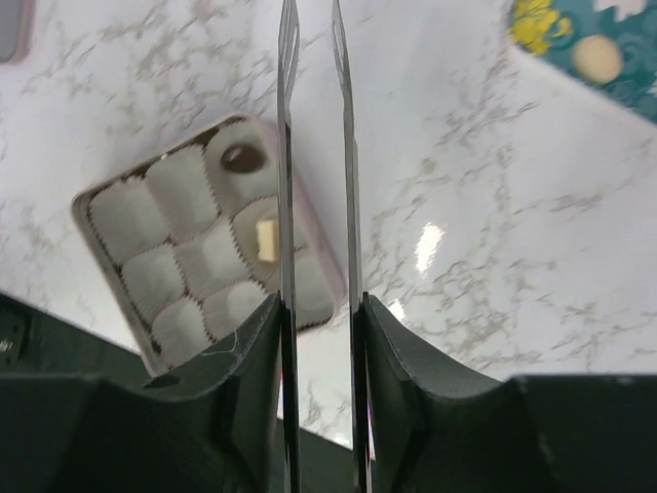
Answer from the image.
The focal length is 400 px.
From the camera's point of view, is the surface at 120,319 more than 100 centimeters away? no
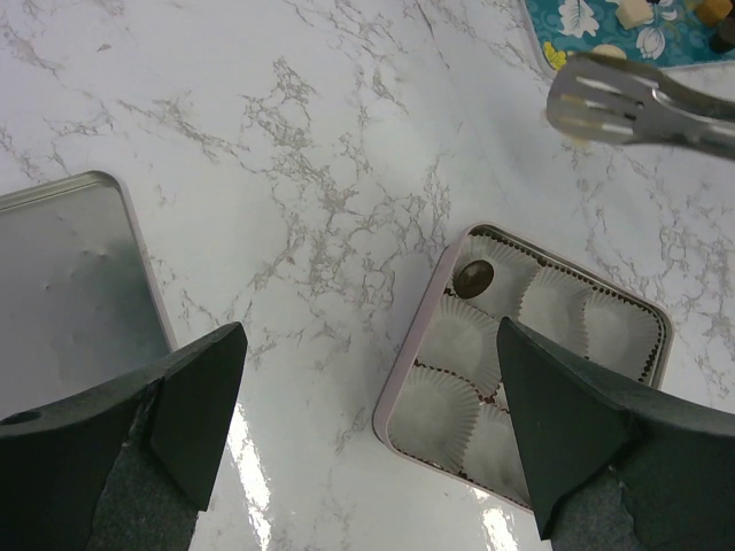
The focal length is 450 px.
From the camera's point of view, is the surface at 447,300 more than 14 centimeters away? yes
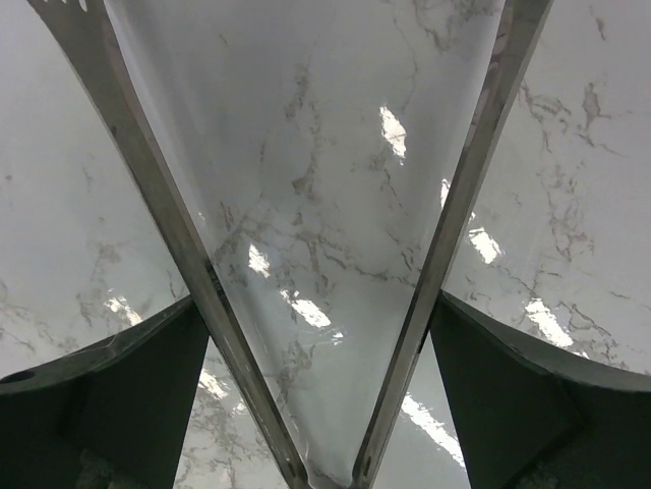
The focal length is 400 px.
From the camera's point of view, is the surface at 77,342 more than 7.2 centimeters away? yes
